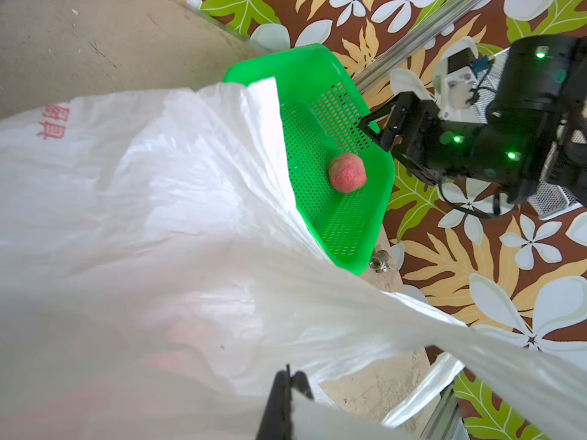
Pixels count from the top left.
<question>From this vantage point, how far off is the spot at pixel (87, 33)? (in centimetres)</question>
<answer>30.7 centimetres</answer>
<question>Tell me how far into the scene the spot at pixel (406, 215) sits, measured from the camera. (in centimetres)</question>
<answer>72.9 centimetres</answer>
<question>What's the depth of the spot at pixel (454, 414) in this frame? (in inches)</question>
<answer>24.4 inches</answer>
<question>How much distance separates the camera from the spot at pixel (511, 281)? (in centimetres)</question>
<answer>58.2 centimetres</answer>
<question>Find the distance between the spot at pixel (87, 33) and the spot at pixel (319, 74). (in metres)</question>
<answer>0.357 metres</answer>
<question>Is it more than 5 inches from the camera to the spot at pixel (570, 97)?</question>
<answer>yep</answer>
